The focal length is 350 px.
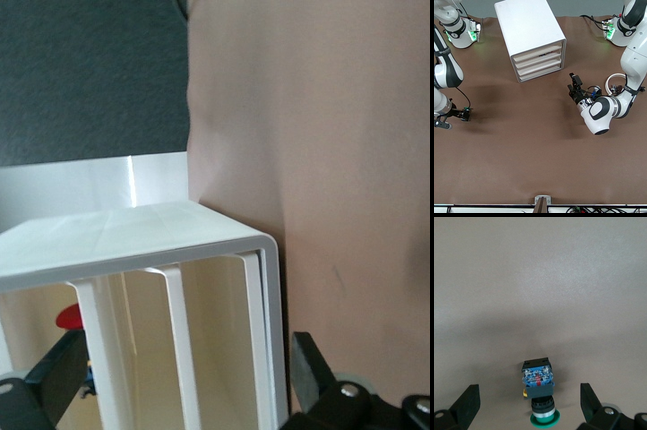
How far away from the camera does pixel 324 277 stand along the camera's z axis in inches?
8.97

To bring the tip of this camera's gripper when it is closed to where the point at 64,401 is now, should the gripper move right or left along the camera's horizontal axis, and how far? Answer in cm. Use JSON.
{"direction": "left", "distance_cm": 4.3}

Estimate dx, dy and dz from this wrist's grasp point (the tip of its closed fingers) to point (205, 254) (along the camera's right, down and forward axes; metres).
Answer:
(0.005, -0.033, 0.103)

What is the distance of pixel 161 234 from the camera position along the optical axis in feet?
1.052

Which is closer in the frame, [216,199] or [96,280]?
[96,280]

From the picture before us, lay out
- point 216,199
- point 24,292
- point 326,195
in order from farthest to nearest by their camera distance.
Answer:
point 216,199
point 24,292
point 326,195

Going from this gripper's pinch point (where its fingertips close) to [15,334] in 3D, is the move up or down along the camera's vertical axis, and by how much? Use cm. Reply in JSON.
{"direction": "down", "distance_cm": 2.8}

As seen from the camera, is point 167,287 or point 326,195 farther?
point 167,287

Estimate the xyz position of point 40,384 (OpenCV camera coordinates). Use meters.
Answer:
(-0.058, 0.056, 0.112)

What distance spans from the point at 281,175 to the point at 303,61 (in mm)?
85

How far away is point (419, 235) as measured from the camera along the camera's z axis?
14.6 centimetres

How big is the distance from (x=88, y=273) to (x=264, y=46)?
0.220 metres

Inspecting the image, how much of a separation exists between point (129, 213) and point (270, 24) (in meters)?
0.330

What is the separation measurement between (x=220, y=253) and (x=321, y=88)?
0.447 ft

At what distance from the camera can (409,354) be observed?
16.0 centimetres

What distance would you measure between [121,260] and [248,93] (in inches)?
7.51

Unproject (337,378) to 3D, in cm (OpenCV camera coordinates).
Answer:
(4.1, 5.5, 11.6)

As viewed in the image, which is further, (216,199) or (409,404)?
(216,199)

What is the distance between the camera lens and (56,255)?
0.275 metres

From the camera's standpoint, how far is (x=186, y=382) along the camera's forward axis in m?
0.282

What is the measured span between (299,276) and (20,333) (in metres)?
0.223

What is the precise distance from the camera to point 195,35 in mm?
504

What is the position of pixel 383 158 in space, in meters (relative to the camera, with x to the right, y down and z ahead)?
(0.078, -0.026, 0.162)

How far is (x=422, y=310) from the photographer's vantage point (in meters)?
0.149

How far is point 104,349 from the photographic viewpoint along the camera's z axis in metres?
0.263

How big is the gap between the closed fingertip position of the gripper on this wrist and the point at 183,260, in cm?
10.3

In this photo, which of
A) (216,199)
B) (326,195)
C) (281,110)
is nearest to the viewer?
(326,195)
